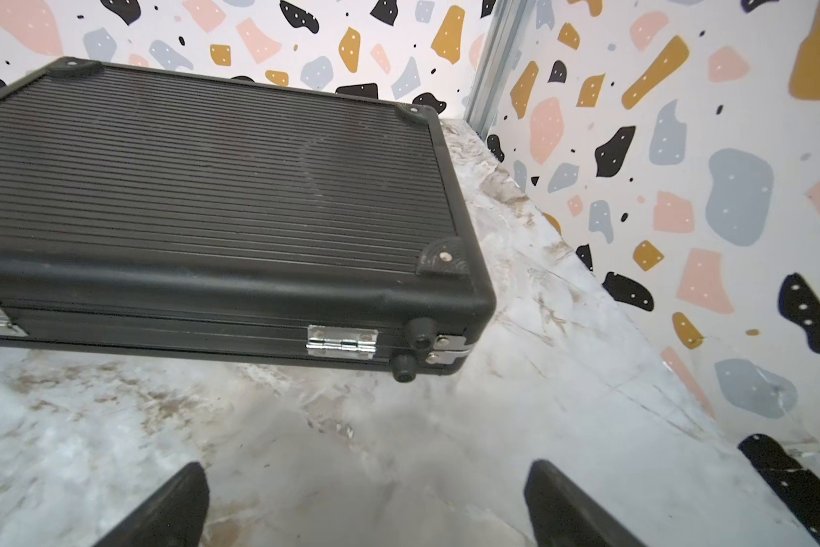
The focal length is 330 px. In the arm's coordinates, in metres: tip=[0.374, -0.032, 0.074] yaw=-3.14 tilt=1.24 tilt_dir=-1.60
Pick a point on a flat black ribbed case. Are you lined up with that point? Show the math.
Flat black ribbed case: pixel (186, 193)
Spot straight below the gripper: (355, 528)
Gap right in the picture ≈ -0.095 m
Gap up in the picture ≈ 0.116 m
Picture right, in the arm's axes = (cos(yaw), sin(yaw)) = (cos(-3.14), sin(-3.14)) = (-1.000, -0.002)
Picture up, in the arm's axes = (-sin(yaw), cos(yaw)) = (0.002, -1.000)
Move = gap right × picture right + gap up × picture up = -0.095 × (-1.000, -0.002) + 0.116 × (0.002, -1.000) = (0.095, -0.116) m
New position = tip + move = (0.374, -0.032) + (0.095, -0.116) = (0.469, -0.148) m
Distance to move = √(0.095² + (-0.116)²) = 0.150 m
Lined up (within 0.02 m)? 0.150 ≥ 0.02, so no
